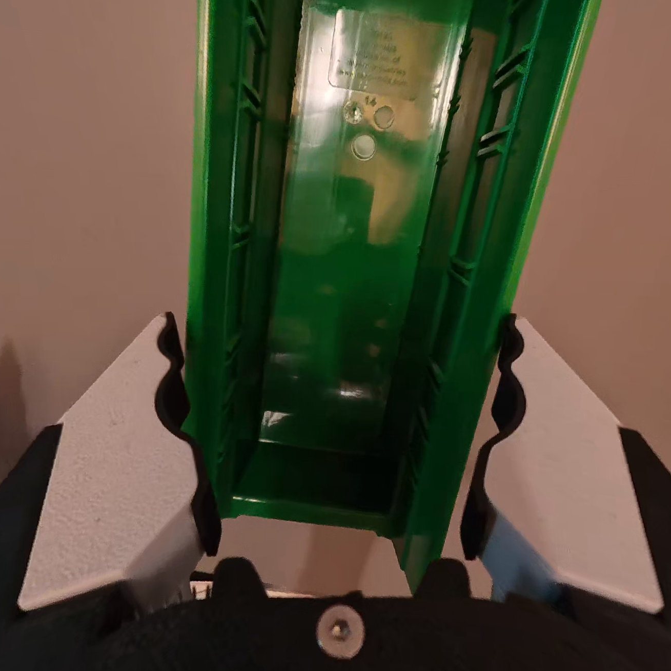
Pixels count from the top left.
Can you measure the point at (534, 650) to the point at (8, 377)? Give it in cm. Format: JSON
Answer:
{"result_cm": 37.2}
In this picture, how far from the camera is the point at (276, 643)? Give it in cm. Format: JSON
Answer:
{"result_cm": 4.8}
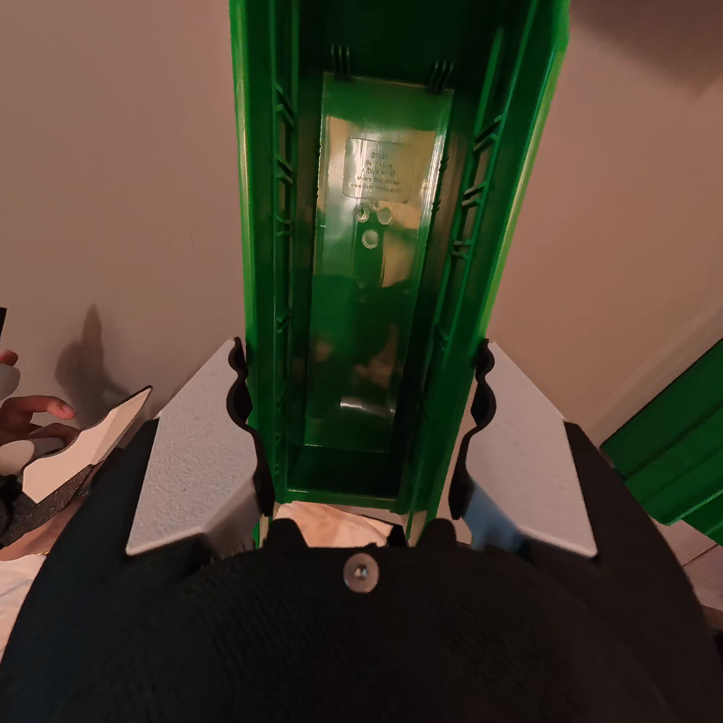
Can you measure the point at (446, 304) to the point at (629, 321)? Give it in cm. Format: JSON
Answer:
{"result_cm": 25.2}
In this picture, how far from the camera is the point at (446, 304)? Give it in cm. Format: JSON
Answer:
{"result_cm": 16.0}
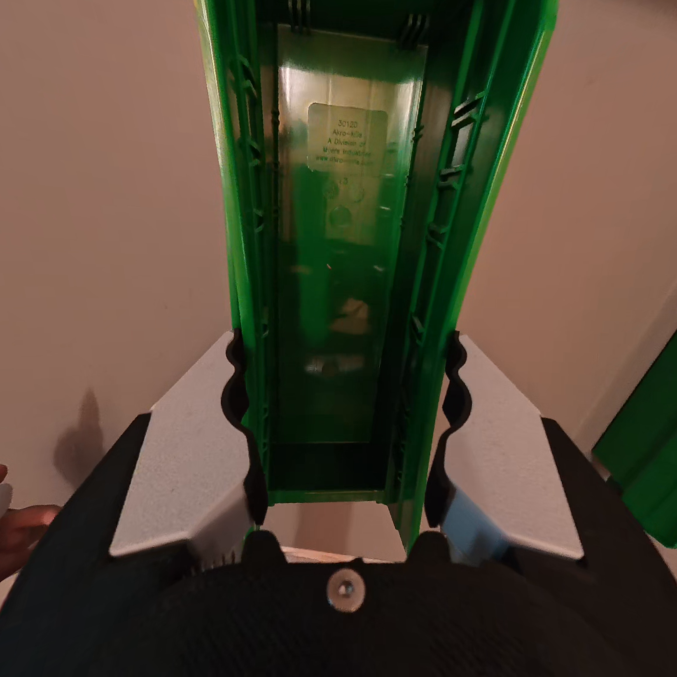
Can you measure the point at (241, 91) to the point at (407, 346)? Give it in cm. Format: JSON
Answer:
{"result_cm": 12.8}
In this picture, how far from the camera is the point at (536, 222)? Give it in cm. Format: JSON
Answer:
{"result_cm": 24.0}
